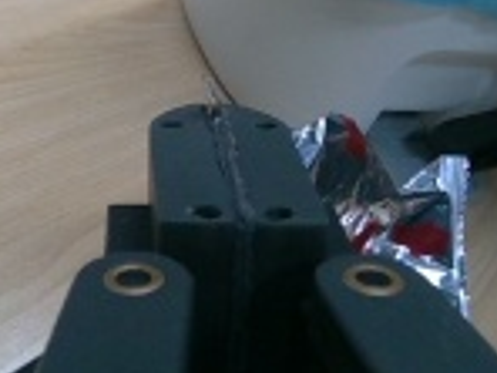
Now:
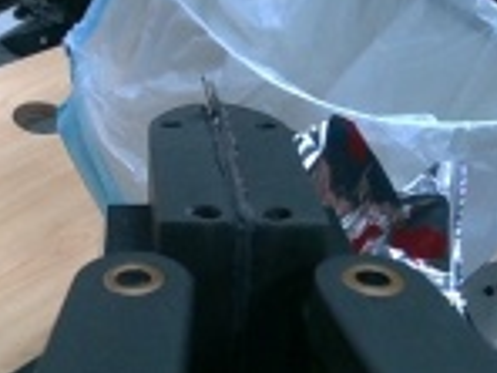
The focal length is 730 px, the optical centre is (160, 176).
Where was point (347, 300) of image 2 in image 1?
on the gripper
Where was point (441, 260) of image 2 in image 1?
on the gripper
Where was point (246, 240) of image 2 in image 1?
on the gripper
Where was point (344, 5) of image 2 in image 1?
out of view
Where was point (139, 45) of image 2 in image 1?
out of view
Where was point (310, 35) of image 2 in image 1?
out of view
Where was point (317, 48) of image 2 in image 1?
out of view
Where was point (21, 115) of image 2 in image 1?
out of view
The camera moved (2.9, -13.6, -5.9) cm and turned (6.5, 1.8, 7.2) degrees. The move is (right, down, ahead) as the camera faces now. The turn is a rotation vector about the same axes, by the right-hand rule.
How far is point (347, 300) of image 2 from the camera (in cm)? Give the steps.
Same point in image 1: it moves with the camera, so can't triangulate
Estimated depth ≈ 7.5 cm
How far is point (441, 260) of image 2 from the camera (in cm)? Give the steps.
Same point in image 1: it moves with the camera, so can't triangulate
Estimated depth ≈ 15.1 cm
